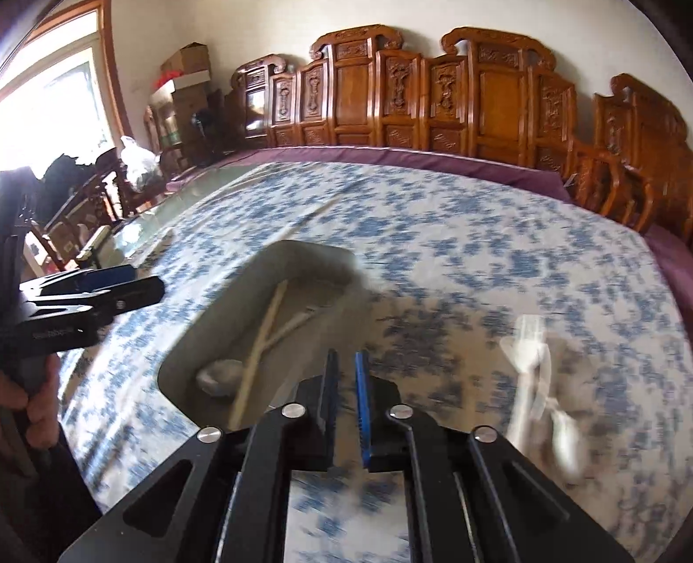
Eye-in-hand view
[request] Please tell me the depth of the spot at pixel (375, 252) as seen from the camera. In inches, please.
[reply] Maybe 13.9 in.
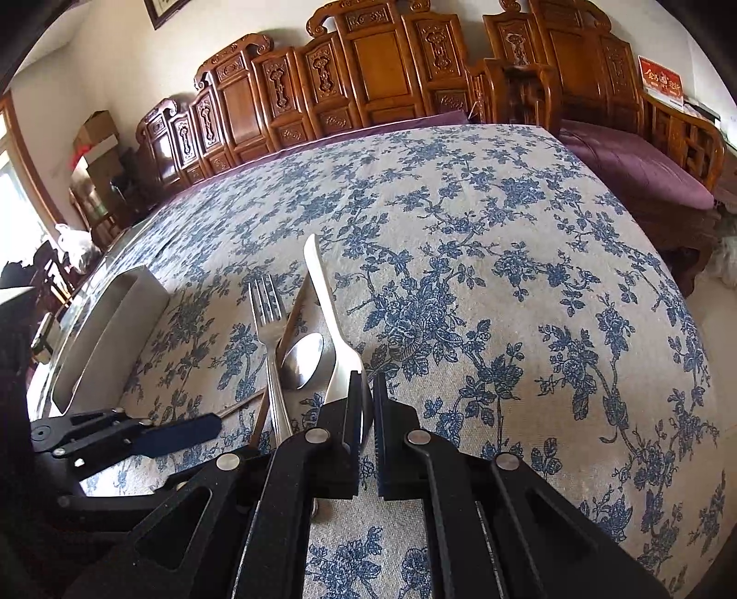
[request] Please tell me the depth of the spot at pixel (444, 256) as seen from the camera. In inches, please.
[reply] Maybe 8.2 in.
